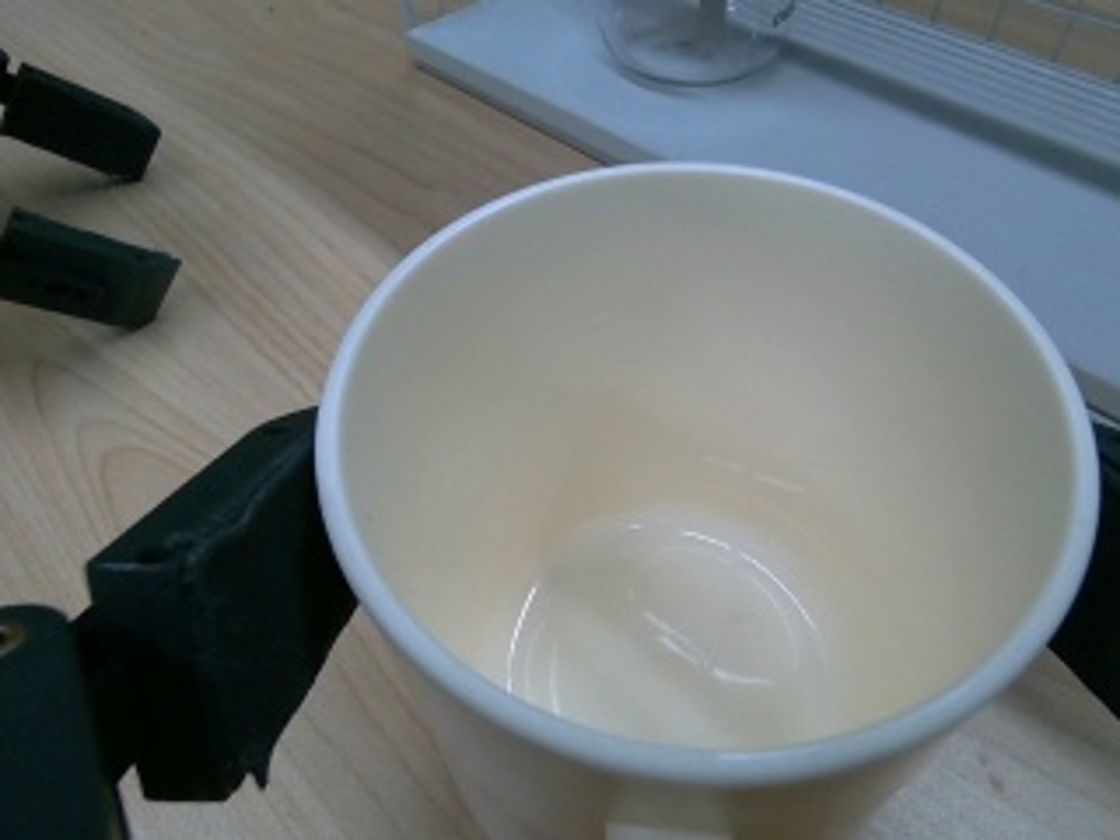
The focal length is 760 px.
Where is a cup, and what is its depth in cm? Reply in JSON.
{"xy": [705, 435], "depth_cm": 14.0}
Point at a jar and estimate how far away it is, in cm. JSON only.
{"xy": [687, 40], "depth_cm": 25.6}
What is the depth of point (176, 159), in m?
0.28
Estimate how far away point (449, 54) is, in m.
0.29
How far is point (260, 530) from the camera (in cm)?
7.1
